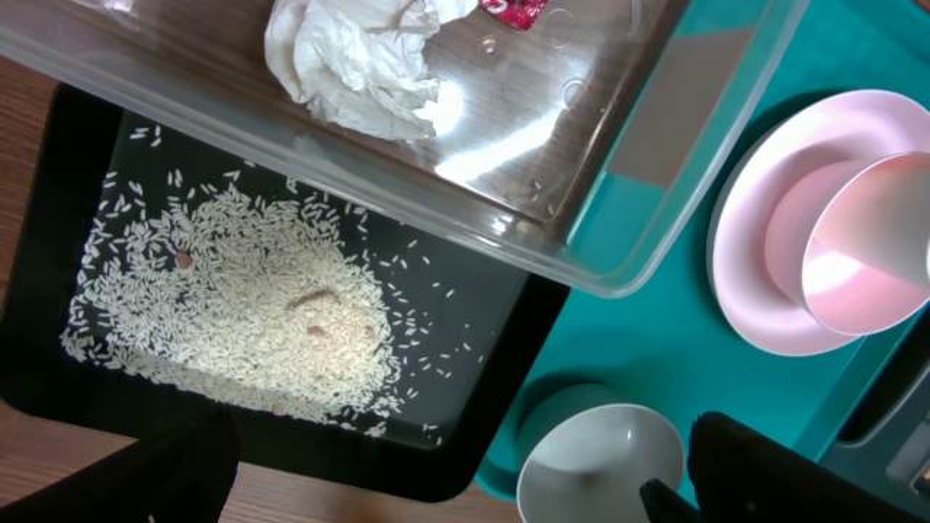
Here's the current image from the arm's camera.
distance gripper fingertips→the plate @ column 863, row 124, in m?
0.358 m
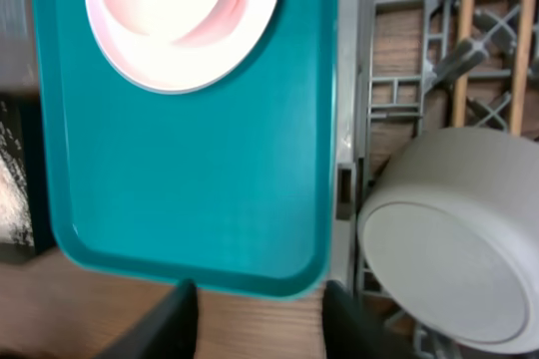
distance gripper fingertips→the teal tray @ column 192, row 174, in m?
0.222 m
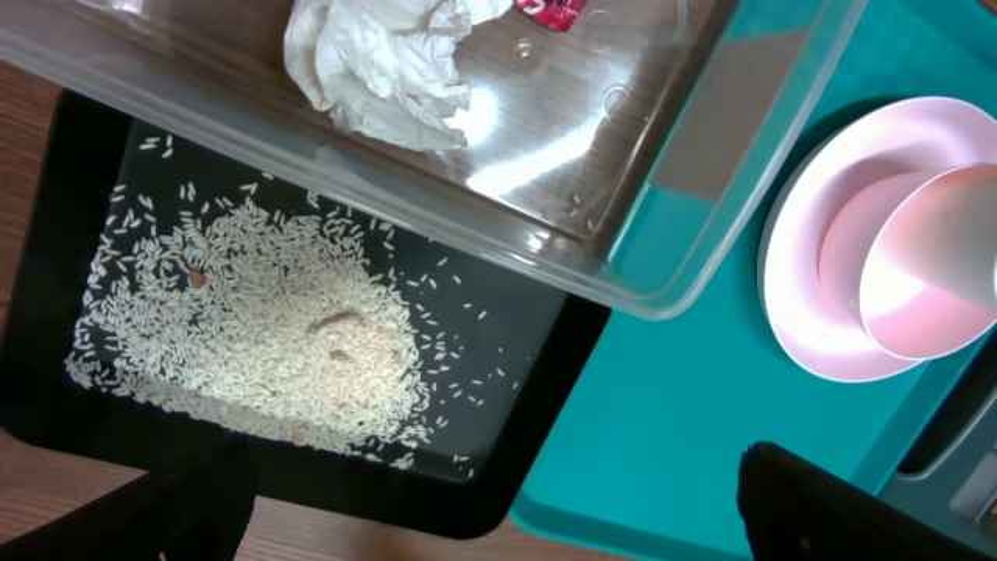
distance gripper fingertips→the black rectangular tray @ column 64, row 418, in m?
0.300 m
